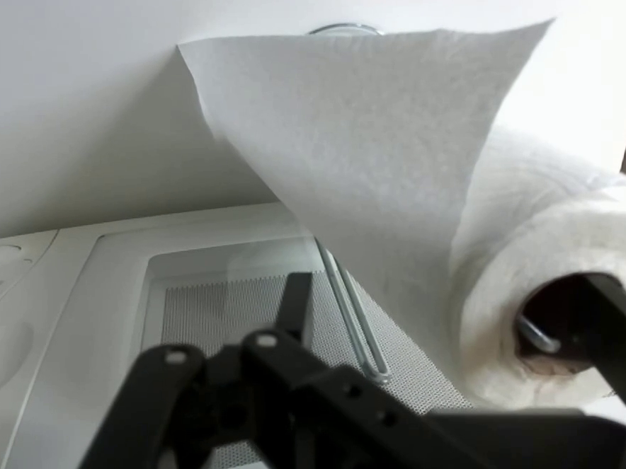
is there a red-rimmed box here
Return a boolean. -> false
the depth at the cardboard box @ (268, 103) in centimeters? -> I don't see the cardboard box anywhere in the frame.
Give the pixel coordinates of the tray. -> I can't find the tray in this picture.
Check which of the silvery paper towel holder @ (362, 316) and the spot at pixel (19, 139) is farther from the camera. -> the spot at pixel (19, 139)
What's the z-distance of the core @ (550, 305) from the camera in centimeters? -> 15.5 centimetres
